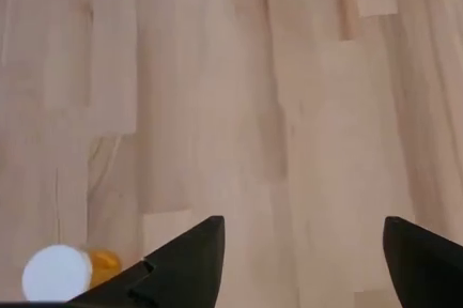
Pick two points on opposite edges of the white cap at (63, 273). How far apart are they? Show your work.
Real span ≈ 4.5 cm
Opposite edges: (24, 273), (91, 273)
Apparent span = 91 - 24 = 67 px
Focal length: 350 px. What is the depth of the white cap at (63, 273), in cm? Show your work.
Distance from the camera = focal length × real span / apparent span = 350 × 4.5 / 67 = 23.5 cm
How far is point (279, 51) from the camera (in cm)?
35.1
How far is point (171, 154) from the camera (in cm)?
32.5
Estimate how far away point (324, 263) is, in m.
0.302
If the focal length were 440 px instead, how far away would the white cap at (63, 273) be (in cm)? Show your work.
Distance from the camera = focal length × real span / apparent span = 440 × 4.5 / 67 = 29.6 cm
